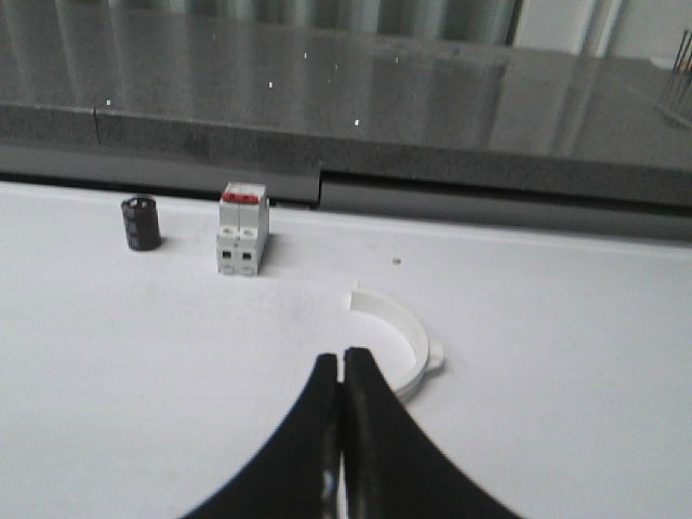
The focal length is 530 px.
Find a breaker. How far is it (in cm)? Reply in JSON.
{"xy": [243, 204], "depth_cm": 46.5}
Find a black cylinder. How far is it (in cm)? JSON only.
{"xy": [141, 216], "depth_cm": 47.9}
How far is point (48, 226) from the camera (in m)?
0.531
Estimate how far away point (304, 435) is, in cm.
8.0
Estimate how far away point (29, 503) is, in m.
0.294
